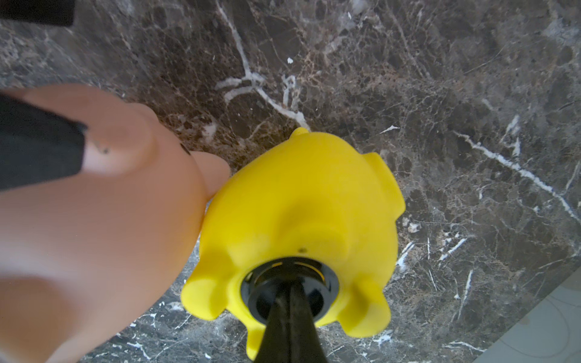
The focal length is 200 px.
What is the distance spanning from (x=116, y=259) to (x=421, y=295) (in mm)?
320

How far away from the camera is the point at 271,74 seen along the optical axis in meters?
0.149

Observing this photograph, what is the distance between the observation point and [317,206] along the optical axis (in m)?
0.081

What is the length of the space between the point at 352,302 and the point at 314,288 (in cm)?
2.4

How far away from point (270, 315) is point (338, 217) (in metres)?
0.042

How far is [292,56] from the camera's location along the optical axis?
14.8 cm

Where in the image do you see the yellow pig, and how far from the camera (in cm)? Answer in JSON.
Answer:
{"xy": [299, 201], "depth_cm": 8.3}

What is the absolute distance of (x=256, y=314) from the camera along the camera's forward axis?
0.299ft

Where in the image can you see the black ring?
(251, 284)

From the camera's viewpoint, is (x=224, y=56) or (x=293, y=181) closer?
(x=293, y=181)

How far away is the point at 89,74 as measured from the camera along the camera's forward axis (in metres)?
0.130

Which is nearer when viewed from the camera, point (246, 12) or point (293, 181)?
point (293, 181)

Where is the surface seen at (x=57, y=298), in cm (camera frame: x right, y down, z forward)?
(-7.1, 3.4, 6.2)

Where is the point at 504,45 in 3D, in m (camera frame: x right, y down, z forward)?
(0.186, -0.109, 0.175)

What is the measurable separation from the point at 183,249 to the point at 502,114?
29.2 centimetres

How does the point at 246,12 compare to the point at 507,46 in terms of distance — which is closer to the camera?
the point at 246,12

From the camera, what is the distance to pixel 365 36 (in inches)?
6.02

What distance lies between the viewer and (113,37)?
0.414 feet

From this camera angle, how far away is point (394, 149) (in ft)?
0.615
